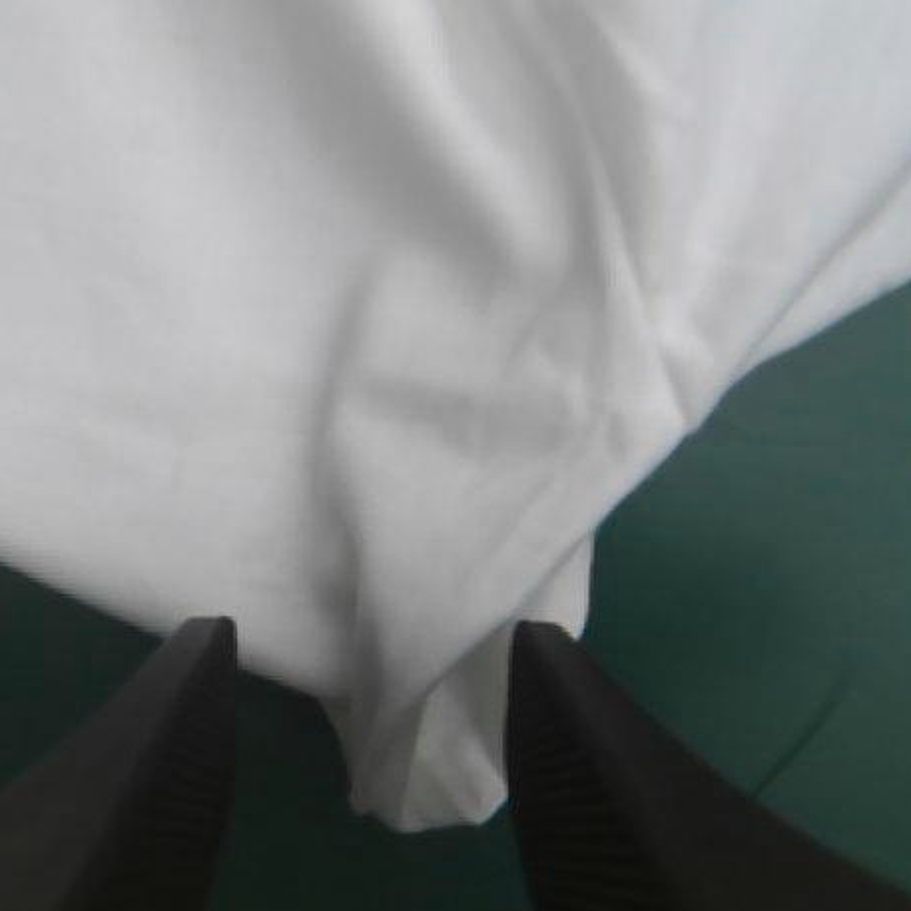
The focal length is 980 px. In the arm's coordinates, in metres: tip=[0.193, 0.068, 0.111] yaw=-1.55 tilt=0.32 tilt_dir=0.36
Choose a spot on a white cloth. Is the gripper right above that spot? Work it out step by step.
White cloth: at (294, 317)
Spot straight below the gripper: (383, 650)
Offset right in the image ≈ -0.015 m
Offset up in the image ≈ 0.047 m
Image right, in the arm's axes = (cos(yaw), sin(yaw)) = (cos(-1.55), sin(-1.55)) = (0.021, -1.000)
Image up, in the arm's axes = (-sin(yaw), cos(yaw)) = (1.000, 0.021)
Move = offset right * image right + offset up * image up = -0.015 * (0.021, -1.000) + 0.047 * (1.000, 0.021) = (0.047, 0.016) m
Target = tip + move = (0.193, 0.068) + (0.047, 0.016) = (0.240, 0.084) m
Distance to move = sqrt(0.047^2 + 0.016^2) = 0.050 m
Lined up (within 0.02 m)? 0.050 >= 0.02, so no
